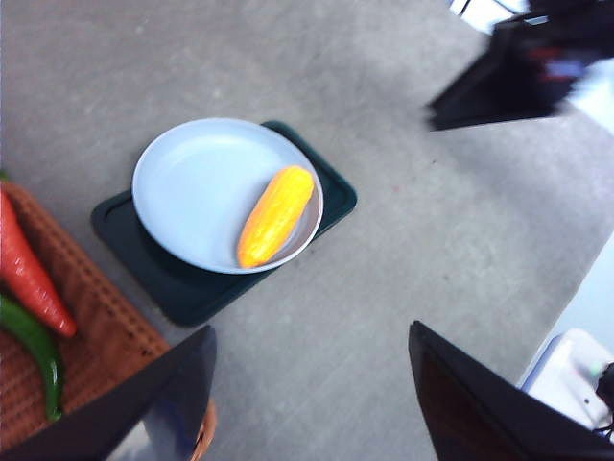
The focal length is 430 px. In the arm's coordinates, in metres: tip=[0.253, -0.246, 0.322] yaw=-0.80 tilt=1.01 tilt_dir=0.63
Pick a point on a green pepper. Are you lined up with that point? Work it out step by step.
Green pepper: pixel (34, 345)
Where the gripper would land, going straight down: below the image
Gap right in the image ≈ -0.170 m
Gap up in the image ≈ 0.083 m
Image right, in the arm's axes = (cos(yaw), sin(yaw)) = (cos(-0.80), sin(-0.80)) = (0.697, -0.717)
Image up, in the arm's axes = (-sin(yaw), cos(yaw)) = (0.717, 0.697)
Move = gap right × image right + gap up × image up = -0.170 × (0.697, -0.717) + 0.083 × (0.717, 0.697) = (-0.059, 0.180) m
Goal = tip + move = (0.253, -0.246) + (-0.059, 0.180) = (0.194, -0.066) m
Distance to move = √((-0.059)² + 0.180²) = 0.189 m
Lined up (within 0.02 m)? 0.189 ≥ 0.02, so no
